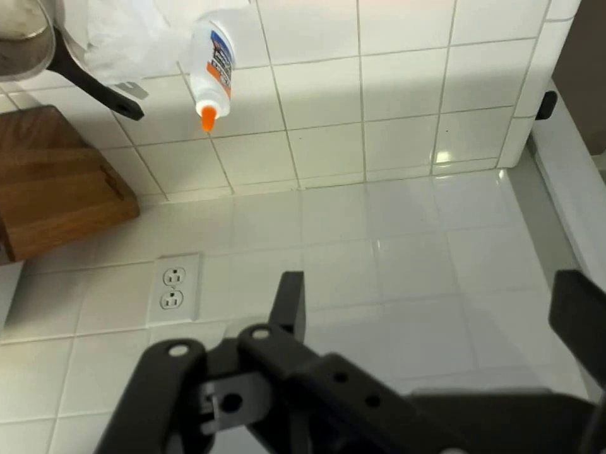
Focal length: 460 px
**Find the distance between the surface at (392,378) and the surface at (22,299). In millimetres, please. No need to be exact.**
567 mm

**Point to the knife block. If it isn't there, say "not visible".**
(56,182)

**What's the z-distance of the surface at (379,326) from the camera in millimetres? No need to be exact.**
635 mm

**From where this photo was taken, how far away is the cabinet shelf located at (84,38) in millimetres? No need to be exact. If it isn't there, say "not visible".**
not visible

